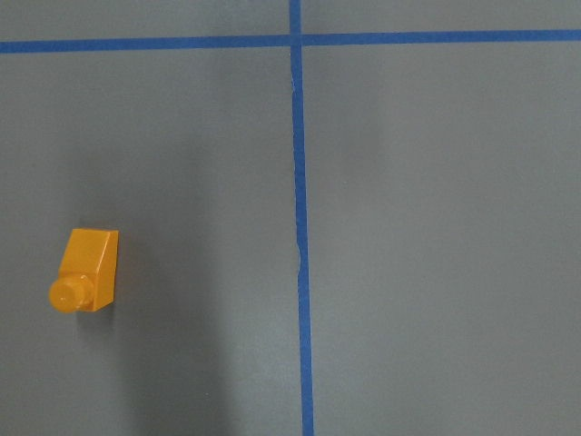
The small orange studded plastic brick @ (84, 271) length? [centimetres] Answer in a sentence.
The longest measurement of the small orange studded plastic brick @ (84, 271) is around 6.6 cm.
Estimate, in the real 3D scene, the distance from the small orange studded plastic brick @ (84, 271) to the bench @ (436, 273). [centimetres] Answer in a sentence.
The estimated distance from the bench @ (436, 273) to the small orange studded plastic brick @ (84, 271) is 29.7 cm.
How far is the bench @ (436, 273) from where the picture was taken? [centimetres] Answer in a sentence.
The range from the camera to the bench @ (436, 273) is 37.7 cm.
